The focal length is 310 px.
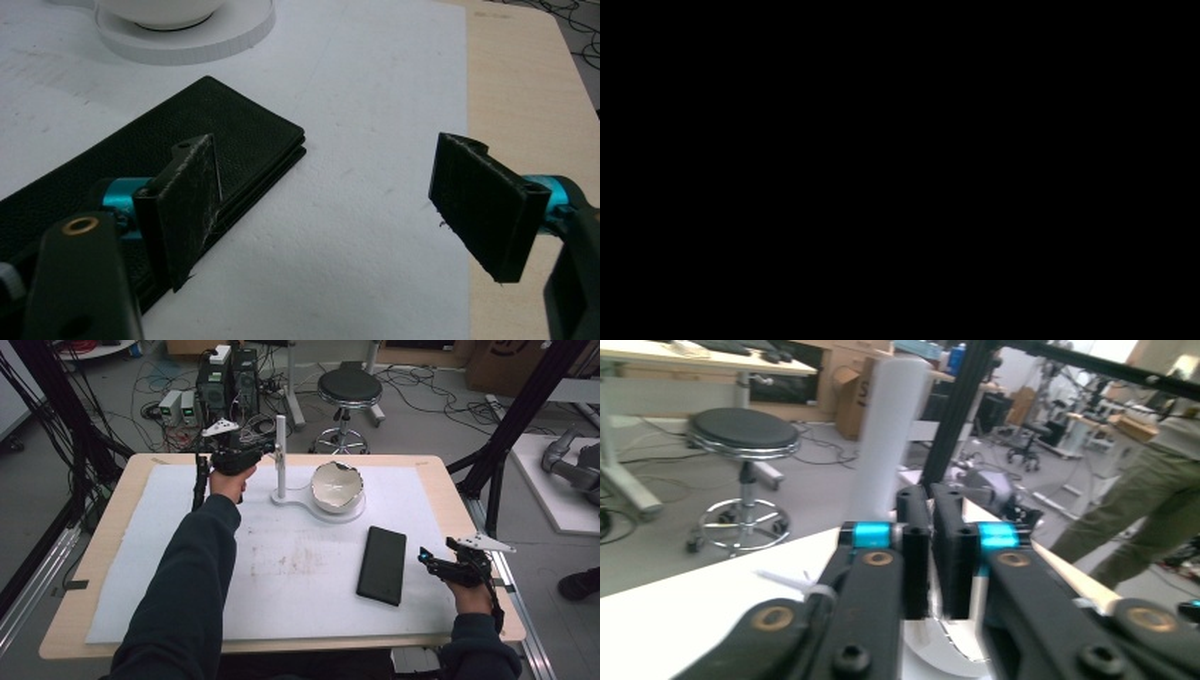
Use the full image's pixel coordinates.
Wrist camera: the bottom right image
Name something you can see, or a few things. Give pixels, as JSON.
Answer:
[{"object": "post", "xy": [887, 440]}]

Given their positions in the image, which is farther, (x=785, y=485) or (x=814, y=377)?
(x=814, y=377)

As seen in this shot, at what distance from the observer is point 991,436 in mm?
3688

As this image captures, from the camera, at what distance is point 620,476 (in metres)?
1.256

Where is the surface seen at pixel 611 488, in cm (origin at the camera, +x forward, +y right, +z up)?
(127.1, -120.1, 9.2)

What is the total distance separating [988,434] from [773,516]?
3.049 metres

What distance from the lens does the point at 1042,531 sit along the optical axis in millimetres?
2135

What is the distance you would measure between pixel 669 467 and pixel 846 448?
3.823ft

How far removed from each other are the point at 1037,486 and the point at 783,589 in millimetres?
2956

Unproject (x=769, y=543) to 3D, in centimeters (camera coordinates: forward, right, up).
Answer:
(119.5, -51.1, -12.9)

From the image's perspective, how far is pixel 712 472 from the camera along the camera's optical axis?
1.591m

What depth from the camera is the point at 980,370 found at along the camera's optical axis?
43.80 inches

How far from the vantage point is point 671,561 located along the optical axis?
105.3 cm

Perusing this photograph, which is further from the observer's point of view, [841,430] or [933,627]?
[841,430]

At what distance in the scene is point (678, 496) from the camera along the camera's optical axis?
135.3cm

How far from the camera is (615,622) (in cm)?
25.4

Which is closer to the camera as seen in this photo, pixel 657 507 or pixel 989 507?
pixel 657 507

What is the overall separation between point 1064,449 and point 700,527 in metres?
4.407
